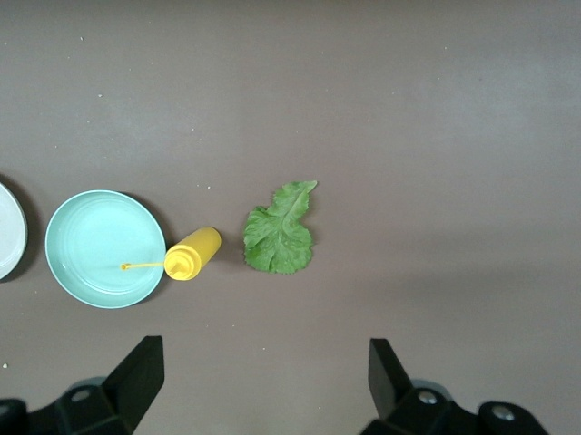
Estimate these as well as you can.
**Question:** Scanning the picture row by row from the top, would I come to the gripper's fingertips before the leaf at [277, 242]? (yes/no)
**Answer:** No.

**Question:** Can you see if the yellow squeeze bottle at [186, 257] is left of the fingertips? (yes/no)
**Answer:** Yes.

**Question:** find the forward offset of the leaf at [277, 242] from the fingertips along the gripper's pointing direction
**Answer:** 41.4 centimetres or so.

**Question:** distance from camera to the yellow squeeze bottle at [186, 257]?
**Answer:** It's 43.9 centimetres away.

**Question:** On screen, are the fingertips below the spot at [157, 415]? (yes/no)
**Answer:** No.

